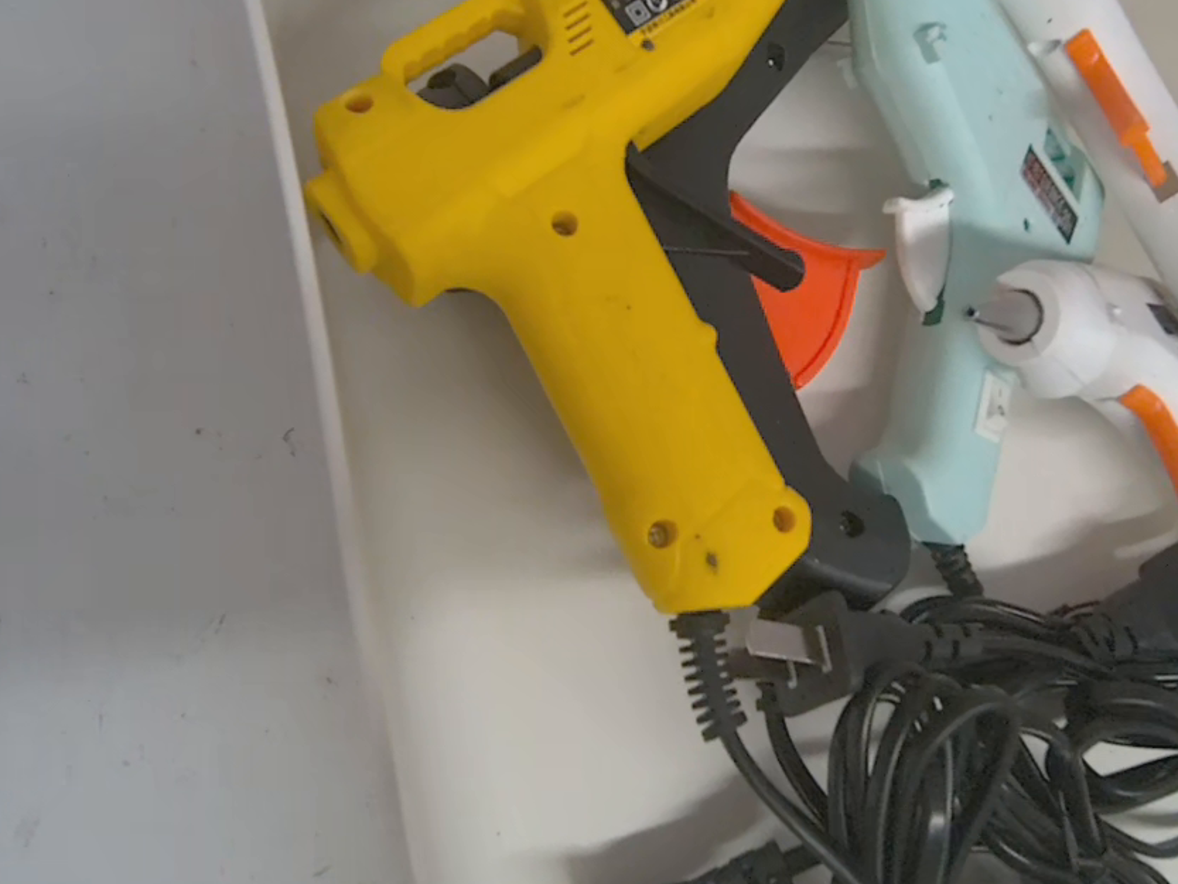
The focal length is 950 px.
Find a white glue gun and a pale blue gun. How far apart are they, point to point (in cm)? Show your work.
White glue gun: at (1085, 330), depth: about 21.2 cm
Pale blue gun: at (1000, 205), depth: about 23.0 cm
Gap across the image: about 3.1 cm
Depth gap = 23.0 - 21.2 = 1.8 cm
Straight-line distance = sqrt(gap across the image^2 + depth gap^2) = sqrt(3.1^2 + 1.8^2) = 3.6 cm
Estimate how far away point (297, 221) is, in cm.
16.0
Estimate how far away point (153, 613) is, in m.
0.193
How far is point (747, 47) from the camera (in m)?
0.206
